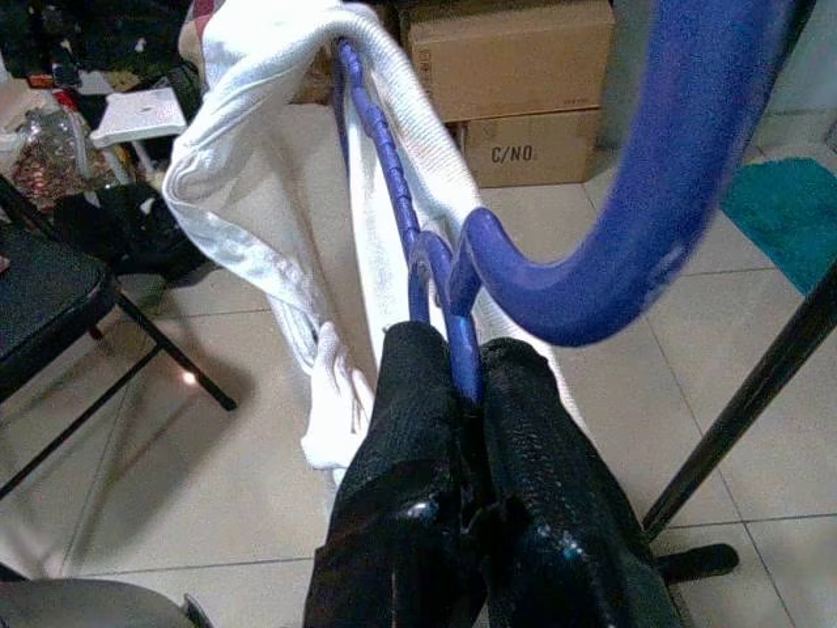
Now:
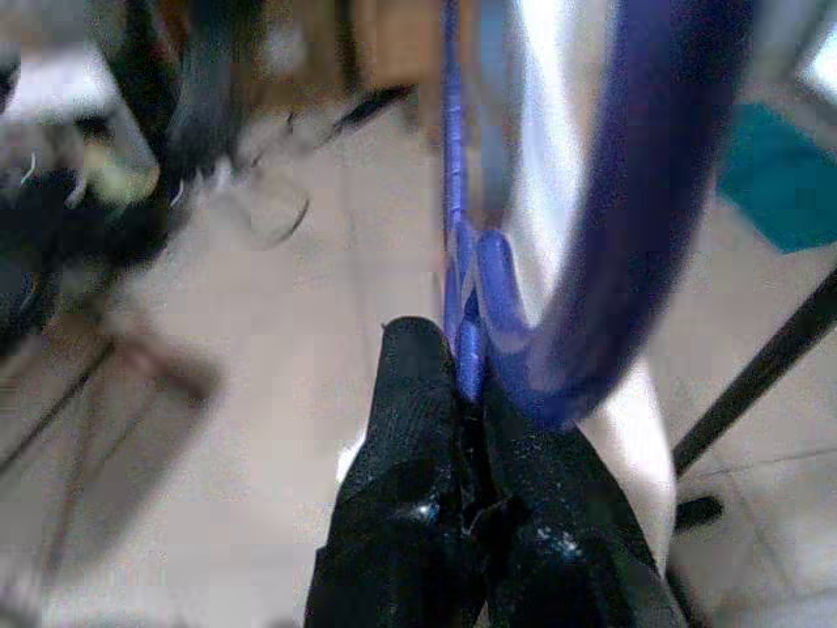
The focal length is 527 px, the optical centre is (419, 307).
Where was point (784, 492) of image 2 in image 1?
[805, 550]
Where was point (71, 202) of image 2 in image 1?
[142, 210]
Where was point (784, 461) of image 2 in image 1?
[806, 517]
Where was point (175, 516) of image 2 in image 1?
[199, 511]
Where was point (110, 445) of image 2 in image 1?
[147, 439]
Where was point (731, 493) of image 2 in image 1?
[748, 545]
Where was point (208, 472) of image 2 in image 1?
[233, 473]
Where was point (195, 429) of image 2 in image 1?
[225, 432]
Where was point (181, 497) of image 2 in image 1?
[205, 495]
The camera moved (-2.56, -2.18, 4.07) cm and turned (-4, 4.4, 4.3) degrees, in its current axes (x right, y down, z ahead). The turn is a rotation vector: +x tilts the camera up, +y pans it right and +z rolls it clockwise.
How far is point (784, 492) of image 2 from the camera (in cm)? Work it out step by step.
Match in image 1: (805, 550)
Lens distortion: small
Without the rotation = (805, 550) rotated by (4, -4.4, -4.3) degrees = (751, 470)
Shift in x = 751 − 784 = -33 px
Pixels from centre = 751 − 419 = 332 px
Depth = (focal length × move right − pixels from centre × move ahead) / shift = (527 × (-2.56) − 332 × 4.07) / (-33) = (-1349.12 − 1351.24) / (-33) = -2700.36 / (-33) = 81.8 cm
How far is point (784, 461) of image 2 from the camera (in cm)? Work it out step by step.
Match in image 1: (806, 517)
Lens distortion: small
Without the rotation = (806, 517) rotated by (4, -4.4, -4.3) degrees = (751, 440)
Shift in x = 751 − 784 = -33 px
Pixels from centre = 751 − 419 = 332 px
Depth = (focal length × move right − pixels from centre × move ahead) / shift = (527 × (-2.56) − 332 × 4.07) / (-33) = (-1349.12 − 1351.24) / (-33) = -2700.36 / (-33) = 81.8 cm
